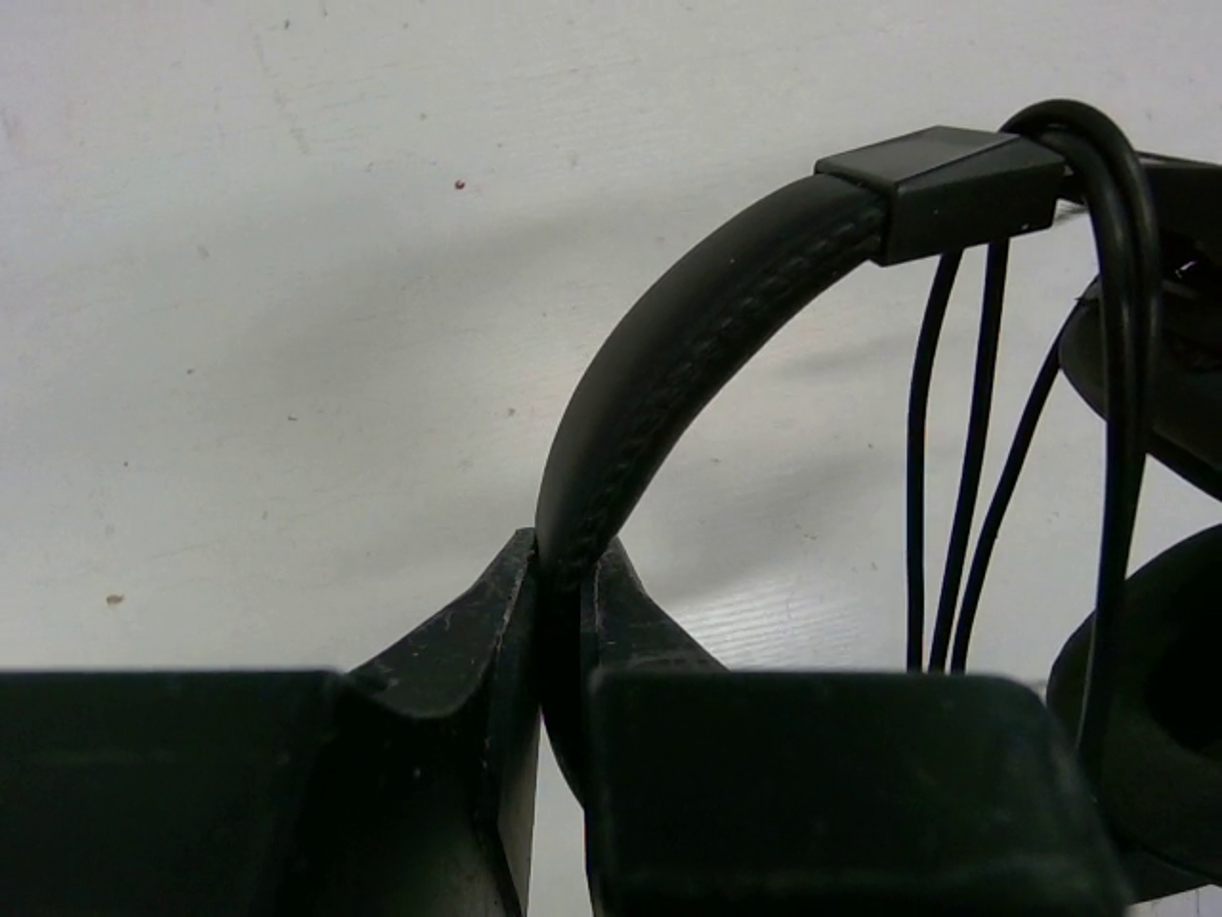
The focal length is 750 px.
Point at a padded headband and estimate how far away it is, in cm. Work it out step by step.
Pixel: (709, 325)
Edges: (534, 524), (843, 180)
Size in the image = sqrt((843 - 534)^2 + (524 - 180)^2) = 462 px
True size: about 6.8 cm
Depth = focal length * true size / size in the image = 750 * 6.8 / 462 = 11.0 cm
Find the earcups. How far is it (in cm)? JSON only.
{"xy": [1156, 726], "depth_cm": 15.3}
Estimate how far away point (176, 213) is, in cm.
32.3
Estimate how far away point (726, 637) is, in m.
0.342
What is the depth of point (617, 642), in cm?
8.8
